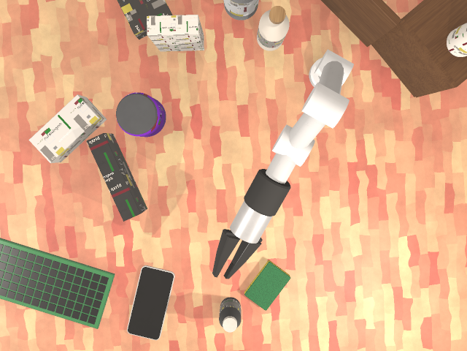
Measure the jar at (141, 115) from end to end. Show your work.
Actual size ≈ 8.6 cm
Endpoints: (141, 93), (141, 136)
Apparent size = 136 − 93 = 43 px
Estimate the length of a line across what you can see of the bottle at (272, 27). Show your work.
Actual size ≈ 5.9 cm
Endpoints: (259, 23), (287, 32)
Apparent size = √((287 − 259)² + (32 − 23)²) = 29 px
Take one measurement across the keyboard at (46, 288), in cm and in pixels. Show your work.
Actual size ≈ 13.2 cm
Endpoints: (40, 311), (57, 256)
Apparent size = √((57 − 40)² + (311 − 256)²) = 58 px
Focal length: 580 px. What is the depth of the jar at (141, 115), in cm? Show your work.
Depth = focal length × actual size ÷ apparent size = 580 × 8.6 ÷ 43 = 116.0 cm
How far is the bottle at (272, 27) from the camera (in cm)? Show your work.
Depth = focal length × actual size ÷ apparent size = 580 × 5.9 ÷ 29 = 118.0 cm
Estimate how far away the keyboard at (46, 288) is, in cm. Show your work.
Depth = focal length × actual size ÷ apparent size = 580 × 13.2 ÷ 58 = 132.0 cm
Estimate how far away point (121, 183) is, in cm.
121.3
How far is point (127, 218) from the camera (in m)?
1.22
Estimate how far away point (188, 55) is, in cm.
129.3
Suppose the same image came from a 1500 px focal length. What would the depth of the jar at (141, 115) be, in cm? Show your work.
Depth = focal length × actual size ÷ apparent size = 1500 × 8.6 ÷ 43 = 300.0 cm
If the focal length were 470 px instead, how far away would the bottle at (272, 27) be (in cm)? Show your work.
Depth = focal length × actual size ÷ apparent size = 470 × 5.9 ÷ 29 = 95.6 cm
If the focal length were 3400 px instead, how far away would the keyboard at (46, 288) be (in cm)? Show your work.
Depth = focal length × actual size ÷ apparent size = 3400 × 13.2 ÷ 58 = 773.8 cm
